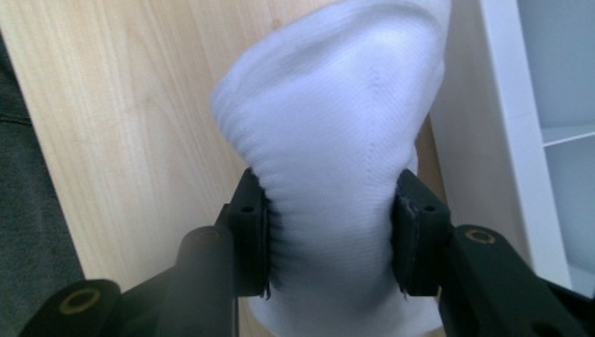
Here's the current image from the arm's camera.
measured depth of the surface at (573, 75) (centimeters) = 16.2
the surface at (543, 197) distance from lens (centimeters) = 8.9
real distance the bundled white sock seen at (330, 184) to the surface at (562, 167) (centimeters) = 14.4
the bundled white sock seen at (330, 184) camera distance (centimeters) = 8.4
